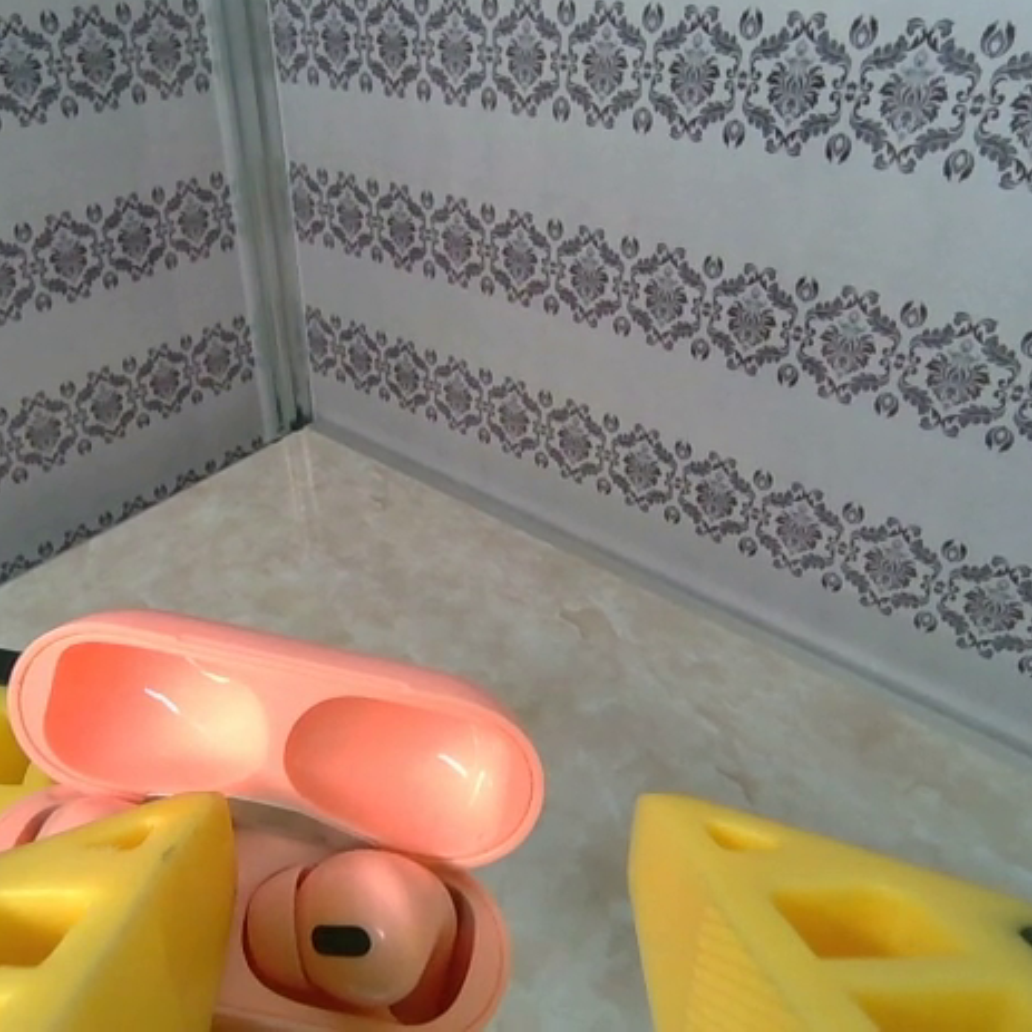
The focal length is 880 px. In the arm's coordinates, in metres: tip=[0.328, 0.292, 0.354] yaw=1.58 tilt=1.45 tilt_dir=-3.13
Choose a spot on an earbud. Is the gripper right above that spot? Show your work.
Earbud: at (353, 930)
Spot straight below the gripper: (433, 857)
Gap right in the picture ≈ -0.008 m
Gap up in the picture ≈ -0.008 m
Picture right, in the arm's axes = (cos(yaw), sin(yaw)) = (cos(1.58), sin(1.58)) = (-0.009, 1.000)
Picture up, in the arm's axes = (-sin(yaw), cos(yaw)) = (-1.000, -0.009)
Move = gap right × picture right + gap up × picture up = -0.008 × (-0.009, 1.000) + (-0.008) × (-1.000, -0.009) = (0.008, -0.008) m
New position = tip + move = (0.328, 0.292) + (0.008, -0.008) = (0.336, 0.284) m
Length of the move = √(0.008² + (-0.008)²) = 0.011 m
Lined up (within 0.02 m)? 0.011 < 0.02, so yes
